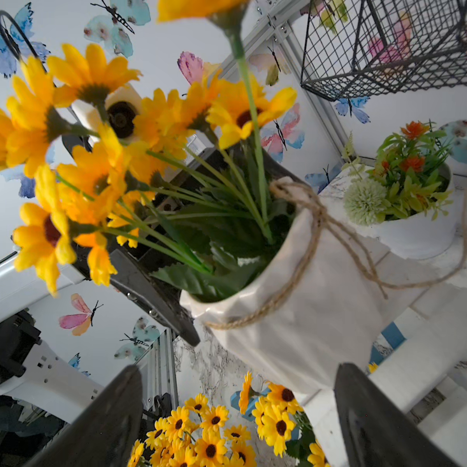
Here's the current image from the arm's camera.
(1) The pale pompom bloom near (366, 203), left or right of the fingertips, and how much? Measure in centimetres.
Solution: 19.1 centimetres right
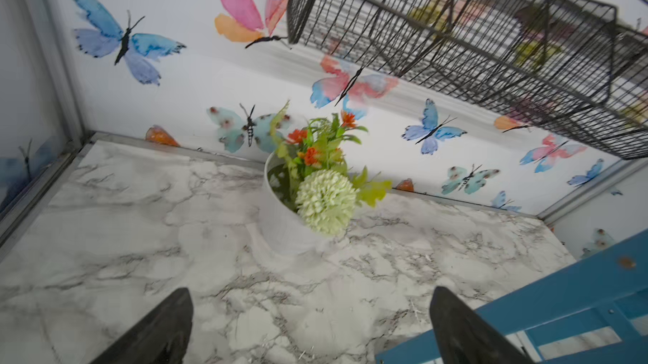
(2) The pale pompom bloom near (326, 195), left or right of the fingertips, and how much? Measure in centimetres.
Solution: 2.0 centimetres right
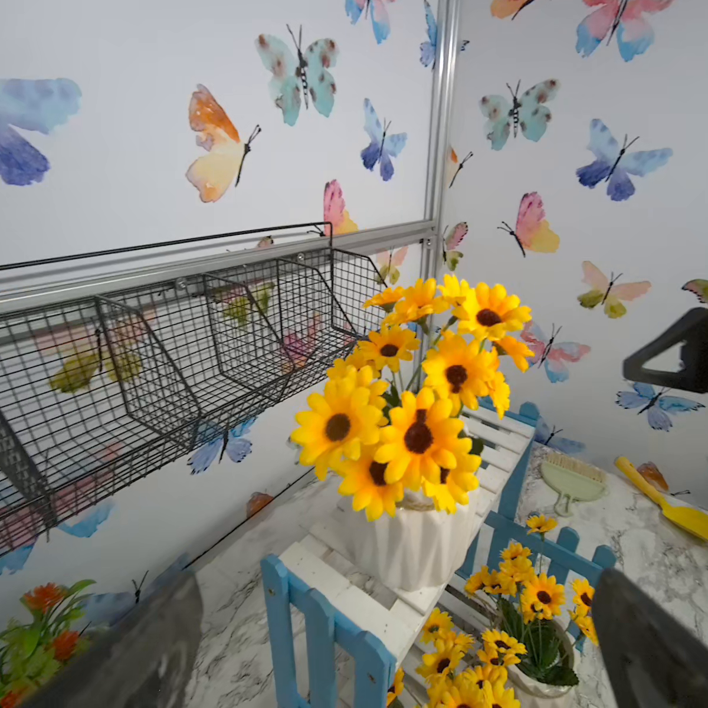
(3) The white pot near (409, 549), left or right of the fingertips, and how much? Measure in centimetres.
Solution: 1.3 centimetres right
